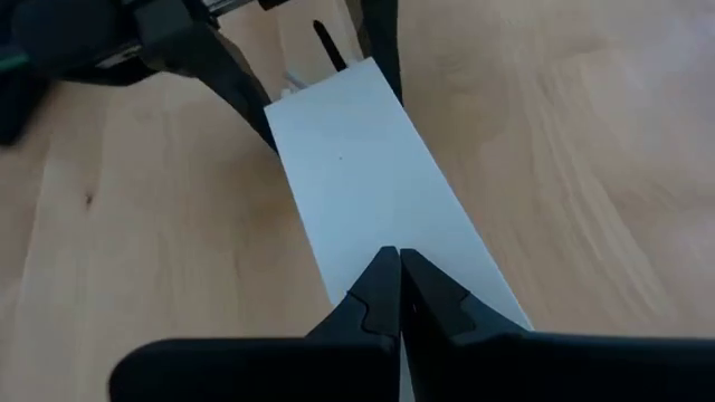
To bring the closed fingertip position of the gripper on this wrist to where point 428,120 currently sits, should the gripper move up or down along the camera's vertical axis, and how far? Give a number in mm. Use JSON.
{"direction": "up", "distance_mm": 67}

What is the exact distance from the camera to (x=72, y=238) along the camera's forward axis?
0.230 metres

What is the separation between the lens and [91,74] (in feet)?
0.466

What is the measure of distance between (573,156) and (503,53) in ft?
0.263

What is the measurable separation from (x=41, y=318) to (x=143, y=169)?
0.342 ft

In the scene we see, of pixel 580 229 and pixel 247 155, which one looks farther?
pixel 247 155

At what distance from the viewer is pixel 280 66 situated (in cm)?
25.6

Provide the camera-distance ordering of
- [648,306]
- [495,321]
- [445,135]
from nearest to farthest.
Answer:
[495,321] → [648,306] → [445,135]

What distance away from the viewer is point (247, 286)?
0.639 feet

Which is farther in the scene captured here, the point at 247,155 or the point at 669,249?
the point at 247,155

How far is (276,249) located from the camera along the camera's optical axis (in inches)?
7.88

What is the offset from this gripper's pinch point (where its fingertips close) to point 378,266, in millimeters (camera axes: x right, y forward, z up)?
(-6, -20, 3)

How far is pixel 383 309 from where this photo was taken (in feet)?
0.222

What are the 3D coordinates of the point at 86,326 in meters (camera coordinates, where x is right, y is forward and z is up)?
(-0.155, 0.203, -0.070)

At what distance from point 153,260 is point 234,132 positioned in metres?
0.093

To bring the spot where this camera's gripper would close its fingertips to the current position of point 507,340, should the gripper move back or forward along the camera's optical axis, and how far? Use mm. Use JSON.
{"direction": "back", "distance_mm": 67}

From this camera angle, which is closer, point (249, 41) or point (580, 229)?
point (580, 229)

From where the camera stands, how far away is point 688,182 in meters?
0.172

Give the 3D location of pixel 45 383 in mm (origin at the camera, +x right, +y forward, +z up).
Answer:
(-170, 195, -98)

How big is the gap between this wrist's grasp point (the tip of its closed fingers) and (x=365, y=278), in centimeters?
2.9

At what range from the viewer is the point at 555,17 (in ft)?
0.739

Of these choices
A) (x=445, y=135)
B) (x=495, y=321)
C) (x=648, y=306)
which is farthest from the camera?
(x=445, y=135)

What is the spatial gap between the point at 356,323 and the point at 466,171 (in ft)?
0.496

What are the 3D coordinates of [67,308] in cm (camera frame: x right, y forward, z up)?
(-17.1, 21.0, -6.2)

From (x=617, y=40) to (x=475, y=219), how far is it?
14.0cm

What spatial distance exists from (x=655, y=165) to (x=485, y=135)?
0.083 metres

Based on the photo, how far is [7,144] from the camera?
273 mm
